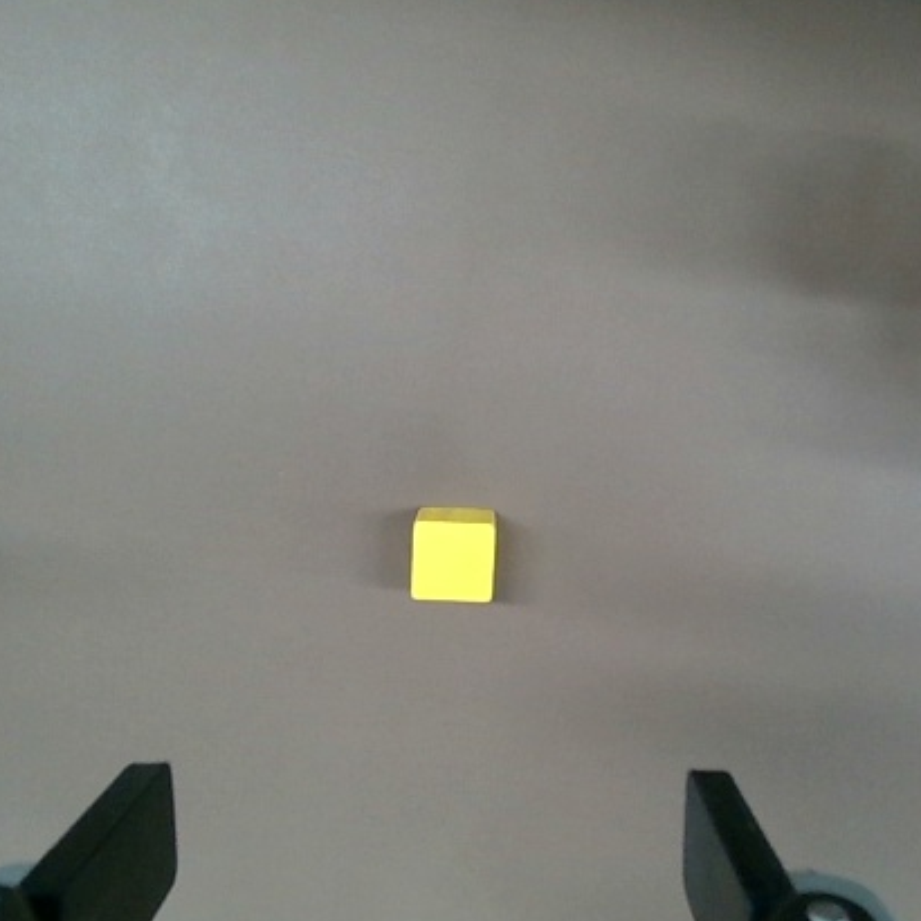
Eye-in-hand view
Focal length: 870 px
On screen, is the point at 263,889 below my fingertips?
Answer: yes
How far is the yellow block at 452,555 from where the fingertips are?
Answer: 357 mm
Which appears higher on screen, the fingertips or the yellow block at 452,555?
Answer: the yellow block at 452,555
